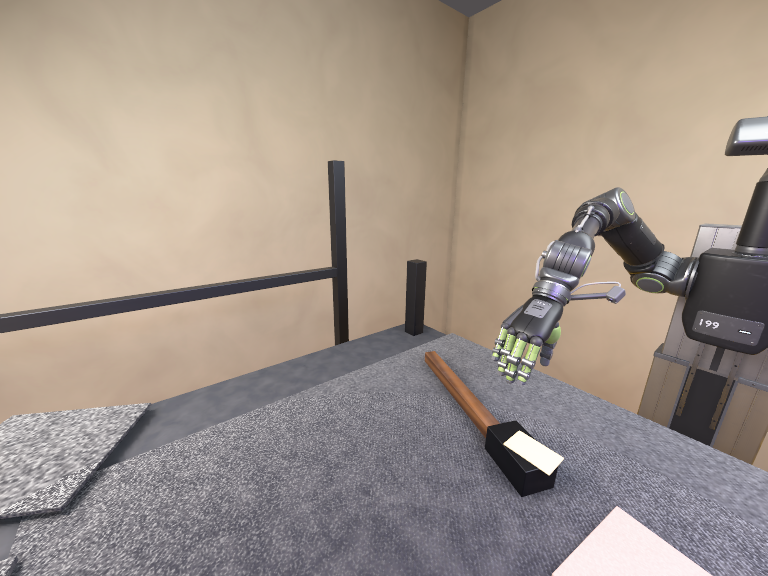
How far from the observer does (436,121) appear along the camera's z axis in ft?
7.504

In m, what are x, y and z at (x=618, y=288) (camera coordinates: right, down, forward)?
(0.401, 0.001, 0.523)

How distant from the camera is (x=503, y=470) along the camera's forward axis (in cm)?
61.2

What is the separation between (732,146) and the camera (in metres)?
0.637

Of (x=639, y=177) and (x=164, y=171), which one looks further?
(x=639, y=177)

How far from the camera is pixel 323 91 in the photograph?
1.730 metres

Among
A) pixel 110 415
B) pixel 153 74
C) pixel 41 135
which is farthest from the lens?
pixel 153 74

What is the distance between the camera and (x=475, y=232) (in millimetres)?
2513

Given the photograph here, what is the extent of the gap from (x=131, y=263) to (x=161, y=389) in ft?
2.182

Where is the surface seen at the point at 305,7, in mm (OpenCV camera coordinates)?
(-405, -1446, 1576)

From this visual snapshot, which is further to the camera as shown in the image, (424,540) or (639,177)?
(639,177)

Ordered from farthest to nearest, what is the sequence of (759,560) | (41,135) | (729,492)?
(41,135) > (729,492) > (759,560)

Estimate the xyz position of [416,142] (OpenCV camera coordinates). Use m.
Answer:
(0.236, -1.056, 2.218)

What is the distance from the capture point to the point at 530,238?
216.3cm

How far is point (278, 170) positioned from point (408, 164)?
0.964m

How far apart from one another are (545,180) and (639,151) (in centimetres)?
49.1

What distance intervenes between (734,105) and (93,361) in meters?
3.083

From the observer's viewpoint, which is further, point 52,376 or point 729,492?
point 52,376

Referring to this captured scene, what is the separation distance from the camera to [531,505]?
0.551 meters

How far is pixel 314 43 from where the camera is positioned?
1642mm

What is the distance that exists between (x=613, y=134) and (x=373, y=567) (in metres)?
2.197

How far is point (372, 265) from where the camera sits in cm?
223.5

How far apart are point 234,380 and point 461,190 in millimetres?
2248
